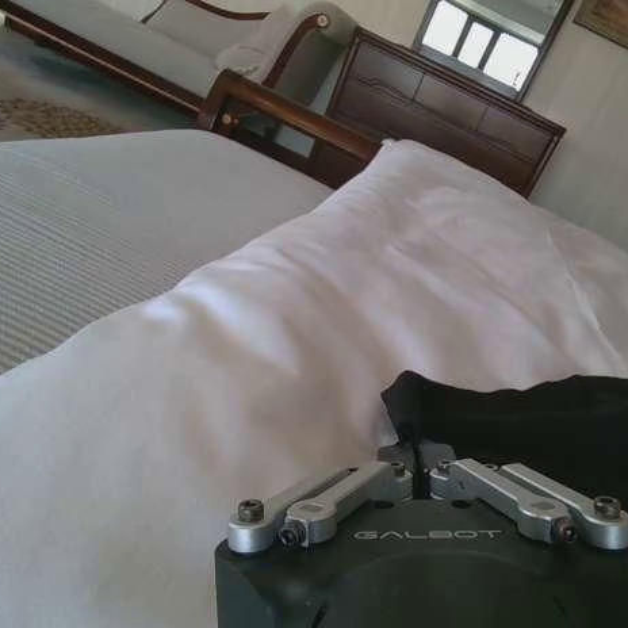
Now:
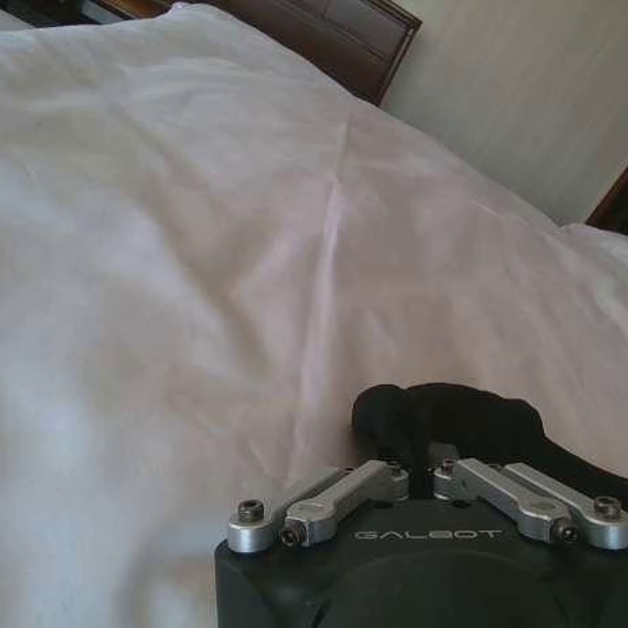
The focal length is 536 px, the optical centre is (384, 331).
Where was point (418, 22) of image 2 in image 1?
[562, 130]
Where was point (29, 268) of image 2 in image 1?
[483, 332]
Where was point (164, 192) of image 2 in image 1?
[497, 290]
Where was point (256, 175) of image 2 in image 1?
[526, 276]
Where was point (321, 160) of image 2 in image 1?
[553, 263]
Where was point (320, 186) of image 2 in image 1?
[563, 283]
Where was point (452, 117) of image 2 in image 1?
[593, 209]
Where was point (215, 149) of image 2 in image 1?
[495, 259]
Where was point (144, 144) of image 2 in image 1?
[463, 258]
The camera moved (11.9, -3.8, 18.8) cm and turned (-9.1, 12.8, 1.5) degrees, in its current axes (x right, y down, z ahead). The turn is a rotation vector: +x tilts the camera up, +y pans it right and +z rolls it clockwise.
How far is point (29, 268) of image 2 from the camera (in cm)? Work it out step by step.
Same point in image 1: (483, 332)
Lens distortion: small
Without the rotation = (483, 332) rotated by (9.1, -12.8, -1.5) degrees = (361, 245)
Parallax in x = 361 - 29 = 332 px
Pixels from centre = 361 - 384 = -23 px
Depth = (focal length * move right - pixels from centre * move ahead) / parallax = (536 * 11.9 - (-23) * 18.8) / 332 = (6378.4 - (-432.4)) / 332 = 6810.8 / 332 = 20.5 cm
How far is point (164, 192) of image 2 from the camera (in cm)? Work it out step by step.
Same point in image 1: (497, 290)
Lens distortion: small
Without the rotation = (497, 290) rotated by (9.1, -12.8, -1.5) degrees = (374, 203)
Parallax in x = 374 - 164 = 210 px
Pixels from centre = 374 - 384 = -10 px
Depth = (focal length * move right - pixels from centre * move ahead) / parallax = (536 * 11.9 - (-10) * 18.8) / 210 = (6378.4 - (-188)) / 210 = 6566.4 / 210 = 31.3 cm
